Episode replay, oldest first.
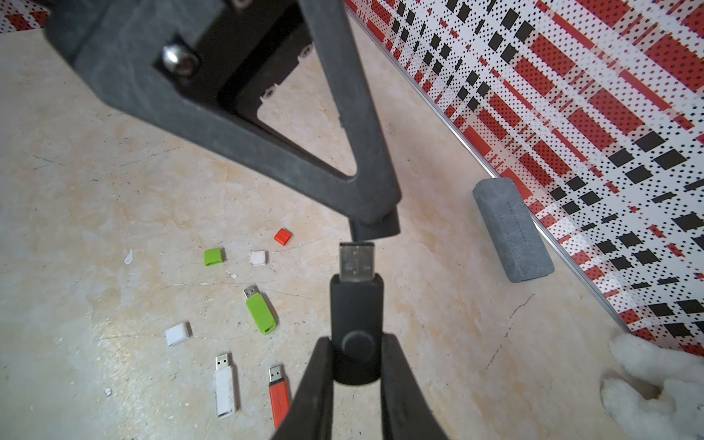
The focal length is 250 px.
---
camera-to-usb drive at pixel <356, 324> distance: 0.09 m
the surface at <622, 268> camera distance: 0.41 m
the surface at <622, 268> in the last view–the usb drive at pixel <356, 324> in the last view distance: 0.56 m
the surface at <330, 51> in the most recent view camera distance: 0.06 m
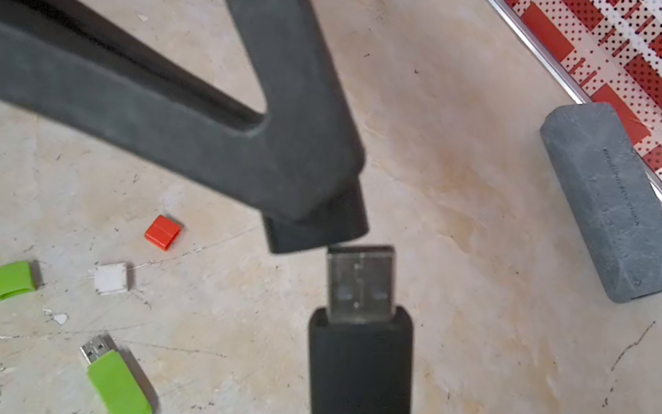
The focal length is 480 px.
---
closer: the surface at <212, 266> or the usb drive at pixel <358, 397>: the usb drive at pixel <358, 397>
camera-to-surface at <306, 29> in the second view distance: 0.06 m
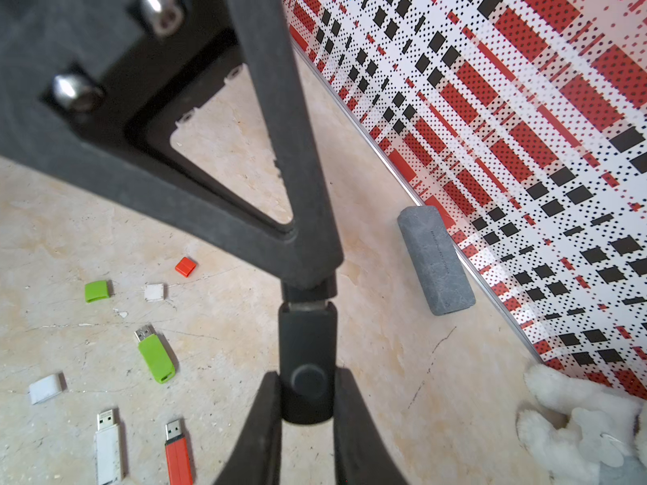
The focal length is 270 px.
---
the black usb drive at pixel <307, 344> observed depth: 0.09 m
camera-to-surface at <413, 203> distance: 0.51 m
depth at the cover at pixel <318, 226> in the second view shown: 0.08 m
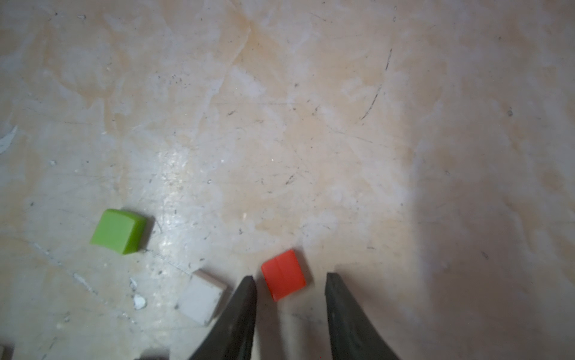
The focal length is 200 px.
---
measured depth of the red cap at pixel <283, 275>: 0.10 m
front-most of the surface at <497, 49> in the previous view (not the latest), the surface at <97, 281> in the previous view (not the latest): the surface at <97, 281> in the previous view (not the latest)
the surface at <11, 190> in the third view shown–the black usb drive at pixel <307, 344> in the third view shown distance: 0.39 m
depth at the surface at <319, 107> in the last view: 0.12 m
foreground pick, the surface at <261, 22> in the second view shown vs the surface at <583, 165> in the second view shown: the surface at <261, 22> in the second view shown
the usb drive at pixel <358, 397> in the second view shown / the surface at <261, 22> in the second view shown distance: 0.06 m
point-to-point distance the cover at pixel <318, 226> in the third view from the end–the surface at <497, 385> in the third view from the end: 0.31 m
